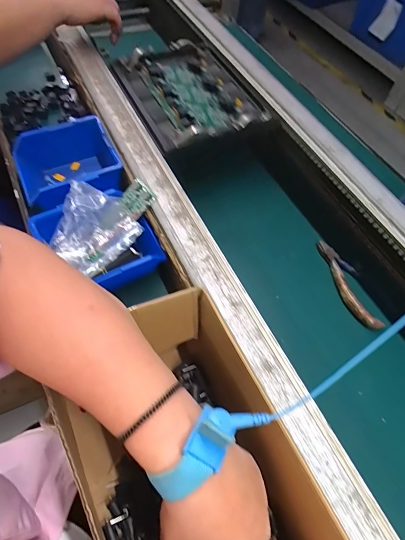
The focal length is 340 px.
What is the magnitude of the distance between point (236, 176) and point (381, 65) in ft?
5.12

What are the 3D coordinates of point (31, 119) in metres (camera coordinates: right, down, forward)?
(-0.287, -0.253, 0.571)

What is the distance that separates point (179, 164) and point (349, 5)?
5.617ft

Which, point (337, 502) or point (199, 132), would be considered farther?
point (199, 132)

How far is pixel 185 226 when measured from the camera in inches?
16.25

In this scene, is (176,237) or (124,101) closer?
(176,237)

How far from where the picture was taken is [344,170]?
48.7 centimetres

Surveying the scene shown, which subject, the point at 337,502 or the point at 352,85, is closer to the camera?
the point at 337,502

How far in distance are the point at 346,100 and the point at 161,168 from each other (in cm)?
148.6

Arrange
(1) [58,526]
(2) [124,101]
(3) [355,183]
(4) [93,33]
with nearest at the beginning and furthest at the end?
1. (1) [58,526]
2. (3) [355,183]
3. (2) [124,101]
4. (4) [93,33]

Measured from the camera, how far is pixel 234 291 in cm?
37.4

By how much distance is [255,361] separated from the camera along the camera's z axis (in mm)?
334

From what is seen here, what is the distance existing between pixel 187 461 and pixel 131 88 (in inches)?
22.67

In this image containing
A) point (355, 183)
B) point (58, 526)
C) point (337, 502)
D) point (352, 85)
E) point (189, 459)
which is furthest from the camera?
point (352, 85)

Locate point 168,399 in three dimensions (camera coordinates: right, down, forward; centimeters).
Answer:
(-2.2, 8.1, 21.2)

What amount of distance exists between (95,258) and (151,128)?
243 mm

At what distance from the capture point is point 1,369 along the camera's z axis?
0.760 feet

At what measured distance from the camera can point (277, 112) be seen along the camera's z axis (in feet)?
1.78

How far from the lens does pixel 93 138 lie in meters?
0.52

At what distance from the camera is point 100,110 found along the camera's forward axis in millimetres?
514

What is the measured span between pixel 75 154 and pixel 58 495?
450 mm

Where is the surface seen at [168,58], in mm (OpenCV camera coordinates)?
(-62, -379, 608)

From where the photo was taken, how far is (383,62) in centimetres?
158.7
